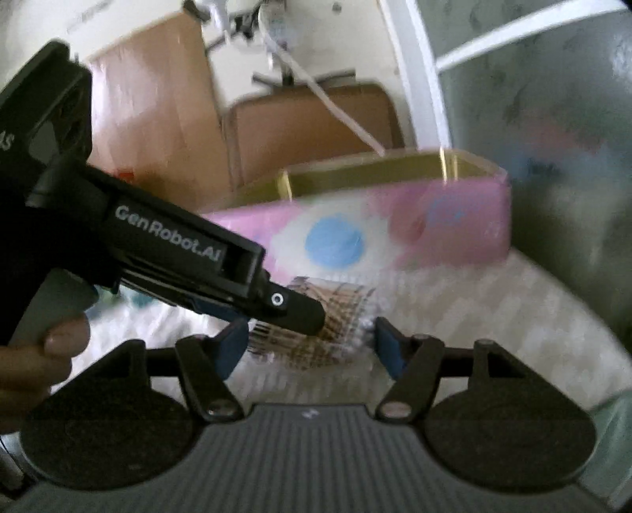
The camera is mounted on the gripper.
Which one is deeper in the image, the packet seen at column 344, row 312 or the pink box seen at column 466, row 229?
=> The farther one is the pink box.
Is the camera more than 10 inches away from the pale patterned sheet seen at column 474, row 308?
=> no
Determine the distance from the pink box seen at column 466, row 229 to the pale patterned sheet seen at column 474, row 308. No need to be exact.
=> Around 3 inches, point to point.
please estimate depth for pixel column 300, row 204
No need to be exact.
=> That's 9 inches.
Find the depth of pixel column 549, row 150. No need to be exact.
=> 10 inches from the camera.
